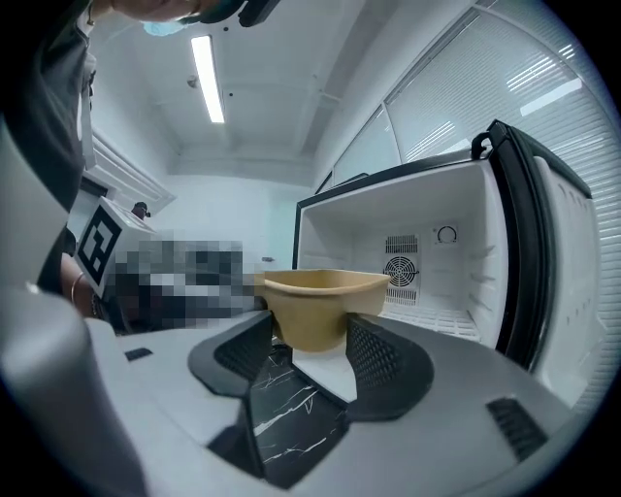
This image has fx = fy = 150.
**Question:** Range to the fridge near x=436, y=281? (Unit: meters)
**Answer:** 0.29

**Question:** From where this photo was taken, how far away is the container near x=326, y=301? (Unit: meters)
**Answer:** 0.09

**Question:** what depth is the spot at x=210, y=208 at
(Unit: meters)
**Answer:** 2.31

